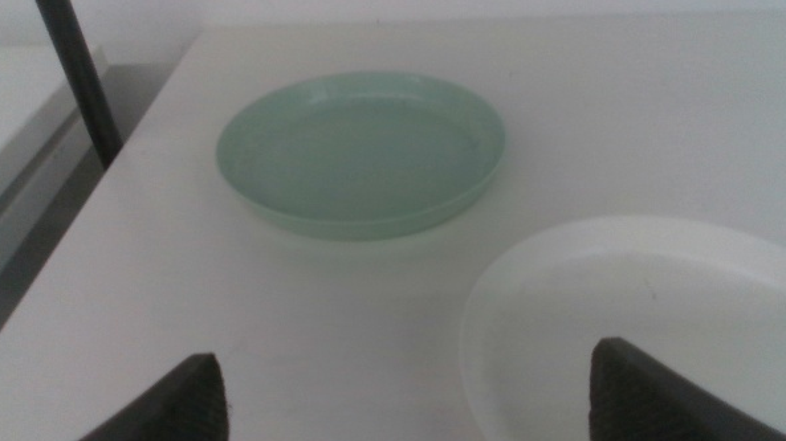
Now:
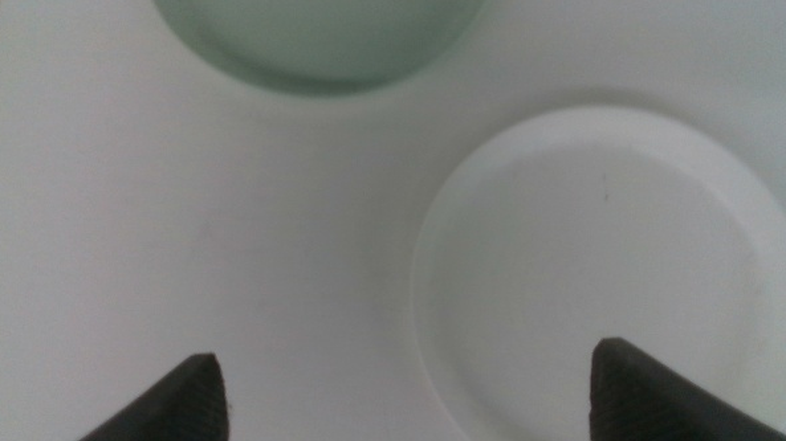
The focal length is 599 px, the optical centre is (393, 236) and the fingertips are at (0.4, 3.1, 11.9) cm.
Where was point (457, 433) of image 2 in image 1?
out of view
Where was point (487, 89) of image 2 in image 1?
[513, 227]
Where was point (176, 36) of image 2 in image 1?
[241, 206]
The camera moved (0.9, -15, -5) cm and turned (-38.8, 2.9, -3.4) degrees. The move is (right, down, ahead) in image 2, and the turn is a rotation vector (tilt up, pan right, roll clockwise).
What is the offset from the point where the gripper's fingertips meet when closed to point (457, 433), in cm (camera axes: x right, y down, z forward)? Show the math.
Match in image 1: out of view, so can't triangulate
Depth ≈ 28.5 cm
Right of the camera = (x − centre x) × depth / focal length = (457 − 393) × 28.5 / 599 = 3.0 cm
Down from the camera = (y − centre y) × depth / focal length = (433 − 236) × 28.5 / 599 = 9.4 cm
Offset = (right, down, depth) − fingertips = (3.0, 9.4, 28.5) − (0.4, 3.1, 11.9) = (2.6, 6.3, 16.6) cm
Between the fingers? no
